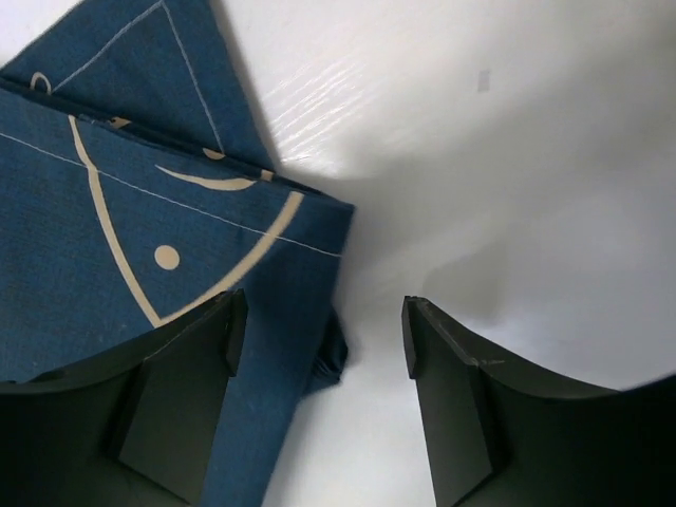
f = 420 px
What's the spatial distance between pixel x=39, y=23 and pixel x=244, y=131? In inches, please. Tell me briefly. They're about 3.9 in apart.
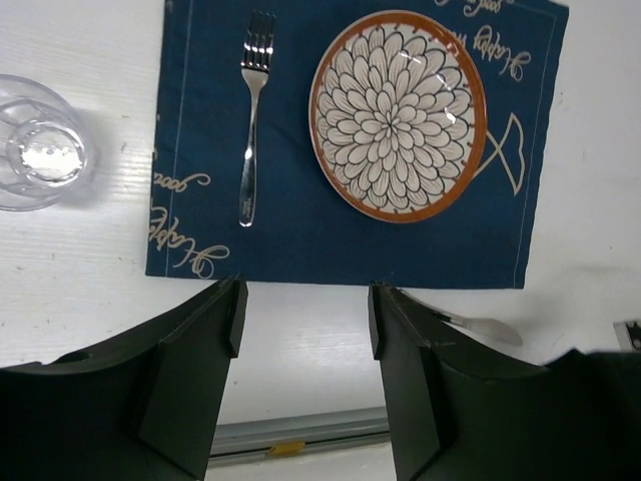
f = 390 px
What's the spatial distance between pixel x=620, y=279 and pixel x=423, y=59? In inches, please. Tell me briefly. They're about 18.8 in apart.
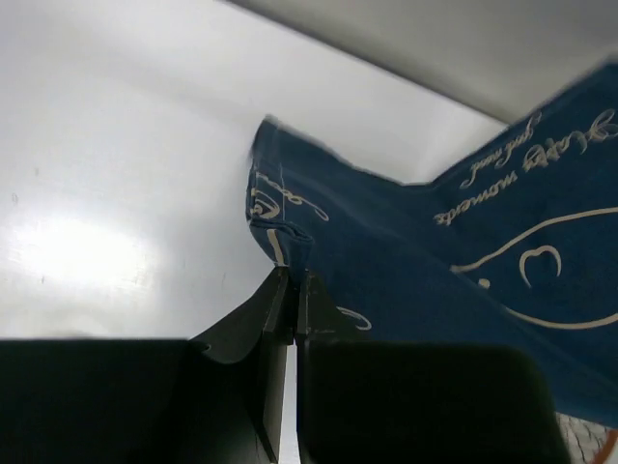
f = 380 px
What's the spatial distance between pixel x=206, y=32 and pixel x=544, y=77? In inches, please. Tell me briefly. They're about 16.0 in apart.
